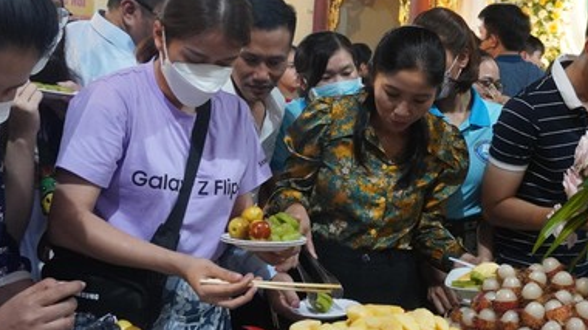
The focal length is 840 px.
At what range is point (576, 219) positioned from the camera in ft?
4.73

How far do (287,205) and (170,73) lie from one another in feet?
1.75

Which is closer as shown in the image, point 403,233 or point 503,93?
point 403,233

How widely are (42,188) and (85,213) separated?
0.22 metres

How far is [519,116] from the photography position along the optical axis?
2012 millimetres

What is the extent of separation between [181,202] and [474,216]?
3.43ft

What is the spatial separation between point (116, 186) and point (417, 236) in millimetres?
802

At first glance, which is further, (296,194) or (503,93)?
(503,93)

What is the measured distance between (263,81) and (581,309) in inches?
51.0

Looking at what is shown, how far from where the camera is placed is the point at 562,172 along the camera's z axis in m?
2.01

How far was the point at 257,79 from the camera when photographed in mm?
2294

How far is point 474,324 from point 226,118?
74 centimetres

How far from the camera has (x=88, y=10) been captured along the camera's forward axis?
794 cm

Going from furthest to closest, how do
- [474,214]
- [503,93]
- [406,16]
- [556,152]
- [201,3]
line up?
1. [406,16]
2. [503,93]
3. [474,214]
4. [556,152]
5. [201,3]

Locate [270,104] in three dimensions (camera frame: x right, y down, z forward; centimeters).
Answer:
(-7, -18, 253)

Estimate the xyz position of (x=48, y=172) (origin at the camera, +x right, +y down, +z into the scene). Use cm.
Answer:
(-49, 1, 176)

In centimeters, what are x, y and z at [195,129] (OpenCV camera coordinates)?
(-19, -7, 168)

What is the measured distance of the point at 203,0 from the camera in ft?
5.33

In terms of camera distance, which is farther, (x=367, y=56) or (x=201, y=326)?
(x=367, y=56)

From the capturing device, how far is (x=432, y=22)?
2.80m

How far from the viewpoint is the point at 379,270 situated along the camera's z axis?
2.03 metres

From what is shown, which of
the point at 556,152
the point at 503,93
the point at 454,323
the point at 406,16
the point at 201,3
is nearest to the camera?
the point at 454,323

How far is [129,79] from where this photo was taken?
165 cm
